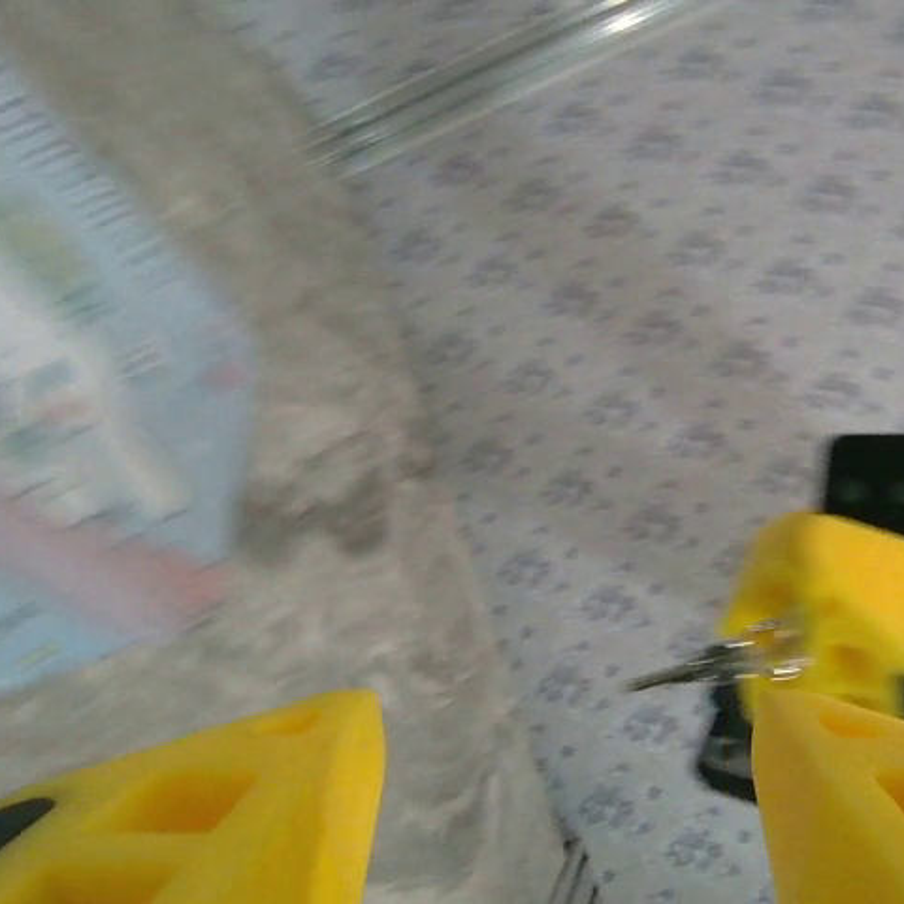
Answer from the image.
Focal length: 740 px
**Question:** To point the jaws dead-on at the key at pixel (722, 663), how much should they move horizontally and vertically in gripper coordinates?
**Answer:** right 1.6 in, down 2.3 in

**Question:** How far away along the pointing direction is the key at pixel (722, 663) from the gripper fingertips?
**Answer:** about 3.1 in

